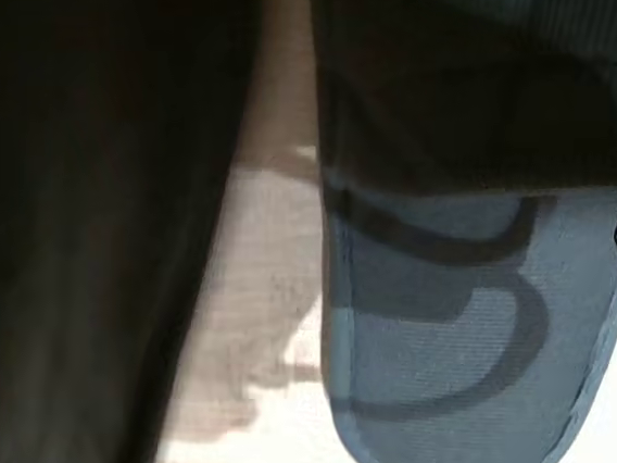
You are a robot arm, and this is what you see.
distance from camera to pixel column 414, row 422? Use a full sentence.

Relative to the camera, pixel column 414, row 422 sits at a depth of 21.4 centimetres.

Let me know the depth of pixel column 135, row 74. Use a full sentence.

Pixel column 135, row 74 appears at a camera distance of 14.1 centimetres.

In this photo, does the blue-grey insole at pixel column 460, row 332 lie less than 30 centimetres from the point the shot was taken from?

Yes.

Which is closer: pixel column 135, row 14, pixel column 187, row 174? Use a full sentence.

Between pixel column 187, row 174 and pixel column 135, row 14, the nearer to the camera turns out to be pixel column 135, row 14.

Depth estimate for pixel column 376, row 317, please. Use a full sentence.

The range from the camera to pixel column 376, row 317 is 19.9 centimetres.

